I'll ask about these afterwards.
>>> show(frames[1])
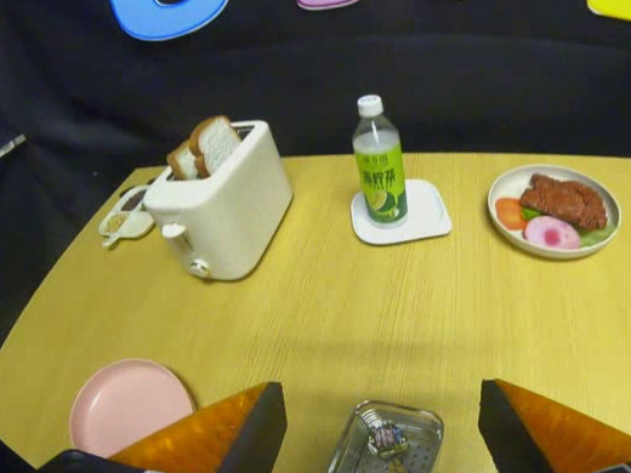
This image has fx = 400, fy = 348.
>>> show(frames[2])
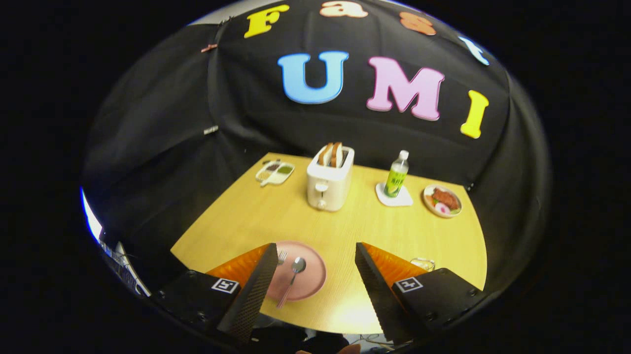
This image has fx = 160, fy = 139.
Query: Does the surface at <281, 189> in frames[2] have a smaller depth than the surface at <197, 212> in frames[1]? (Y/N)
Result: N
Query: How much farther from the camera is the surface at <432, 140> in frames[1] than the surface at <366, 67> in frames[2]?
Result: 25.4 centimetres
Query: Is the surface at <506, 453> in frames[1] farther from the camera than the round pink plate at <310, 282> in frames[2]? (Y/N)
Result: N
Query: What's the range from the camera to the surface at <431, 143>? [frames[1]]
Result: 74.4 centimetres
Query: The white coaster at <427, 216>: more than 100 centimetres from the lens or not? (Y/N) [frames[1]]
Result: N
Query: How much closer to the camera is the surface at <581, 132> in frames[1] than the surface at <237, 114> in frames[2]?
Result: 18.0 centimetres
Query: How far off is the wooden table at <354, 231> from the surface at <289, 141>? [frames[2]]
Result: 64.9 centimetres
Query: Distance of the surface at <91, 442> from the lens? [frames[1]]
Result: 39.5 centimetres
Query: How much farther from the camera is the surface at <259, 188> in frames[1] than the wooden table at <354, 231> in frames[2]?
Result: 9.8 centimetres
